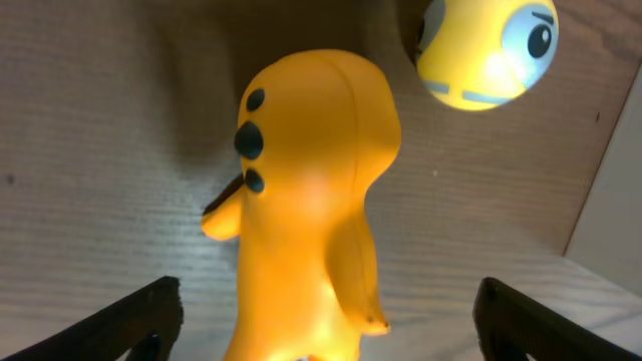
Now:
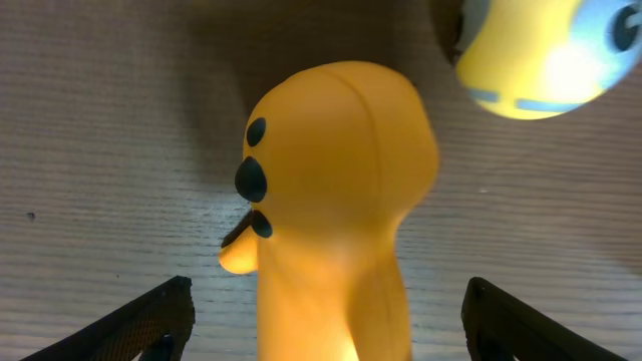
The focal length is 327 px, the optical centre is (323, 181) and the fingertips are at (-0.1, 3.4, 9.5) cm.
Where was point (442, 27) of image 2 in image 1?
[406, 30]
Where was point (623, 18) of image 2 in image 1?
[540, 32]
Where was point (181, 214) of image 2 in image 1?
[164, 183]
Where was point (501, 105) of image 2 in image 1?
[451, 96]
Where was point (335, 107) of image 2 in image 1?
[323, 82]
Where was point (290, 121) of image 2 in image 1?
[286, 91]
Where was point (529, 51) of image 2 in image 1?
[474, 52]
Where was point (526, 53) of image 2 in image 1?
[472, 54]
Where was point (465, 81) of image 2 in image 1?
[424, 75]
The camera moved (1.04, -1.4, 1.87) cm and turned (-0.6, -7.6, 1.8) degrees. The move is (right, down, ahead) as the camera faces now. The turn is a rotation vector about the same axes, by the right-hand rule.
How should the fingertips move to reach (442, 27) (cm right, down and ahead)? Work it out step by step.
Match in image 1: (406, 30)
Lens distortion: small
Without the rotation = (406, 30) rotated by (0.6, 7.6, -1.8) degrees = (449, 16)
Parallax in y = 16 - 27 = -11 px
Pixels from centre = 16 - 181 = -165 px
Depth = (focal length * move down - pixels from centre * move ahead) / parallax = (327 * (-1.4) - (-165) * 1.87) / (-11) = (-457.8 - (-308.55)) / (-11) = -149.25 / (-11) = 13.6 cm
Right of the camera = (x - centre x) * depth / focal length = (442 - 323) * 13.6 / 327 = 4.9 cm
Down from the camera = (y - centre y) * depth / focal length = (27 - 181) * 13.6 / 327 = -6.4 cm
From the fingertips = (right, down, depth) - fingertips = (4.9, -6.4, 13.6) - (-0.1, 3.4, 9.5) = (5.0, -9.8, 4.1) cm
Would closing now pinch that exact spot? no
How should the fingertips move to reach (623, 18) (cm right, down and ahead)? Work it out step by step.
Match in image 1: (540, 32)
Lens distortion: small, but the point shifts too little to triangulate reliably
Depth by eye ~ 9.2 cm
Right of the camera = (x - centre x) * depth / focal length = (623 - 323) * 9.2 / 327 = 8.4 cm
Down from the camera = (y - centre y) * depth / focal length = (18 - 181) * 9.2 / 327 = -4.6 cm
From the fingertips = (right, down, depth) - fingertips = (8.4, -4.6, 9.2) - (-0.1, 3.4, 9.5) = (8.5, -8.0, -0.3) cm
Would closing now pinch that exact spot? no
